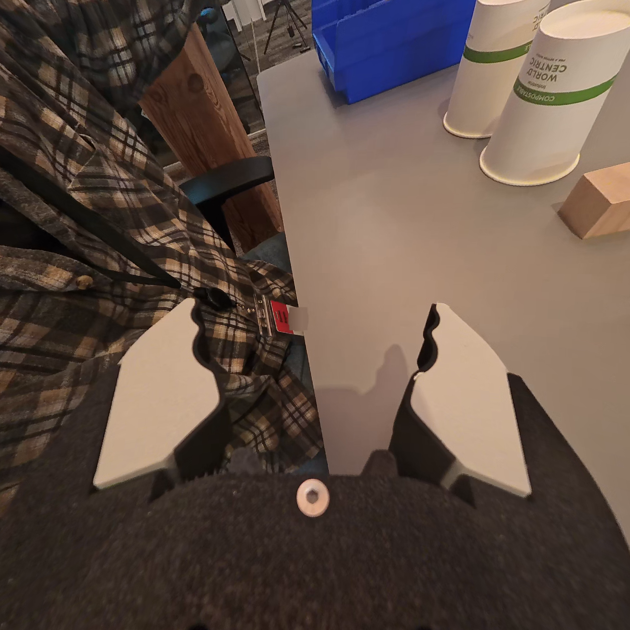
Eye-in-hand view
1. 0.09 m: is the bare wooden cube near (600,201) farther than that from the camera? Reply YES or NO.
YES
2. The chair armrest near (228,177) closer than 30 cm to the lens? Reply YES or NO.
NO
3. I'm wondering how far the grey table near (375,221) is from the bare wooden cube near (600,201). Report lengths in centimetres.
~18 cm
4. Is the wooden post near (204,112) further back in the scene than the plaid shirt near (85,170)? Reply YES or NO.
YES
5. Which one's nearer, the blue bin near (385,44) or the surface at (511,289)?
The surface at (511,289) is closest.
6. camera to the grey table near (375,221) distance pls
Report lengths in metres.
Close to 0.30 m.
